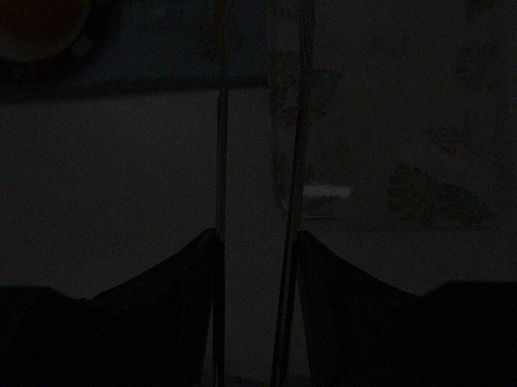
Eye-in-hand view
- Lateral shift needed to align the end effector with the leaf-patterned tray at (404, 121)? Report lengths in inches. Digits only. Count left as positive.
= -7.4
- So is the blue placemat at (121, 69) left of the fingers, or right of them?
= left
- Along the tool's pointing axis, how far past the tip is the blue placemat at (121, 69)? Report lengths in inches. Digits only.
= 11.5
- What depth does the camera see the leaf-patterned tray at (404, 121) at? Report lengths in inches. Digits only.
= 15.9
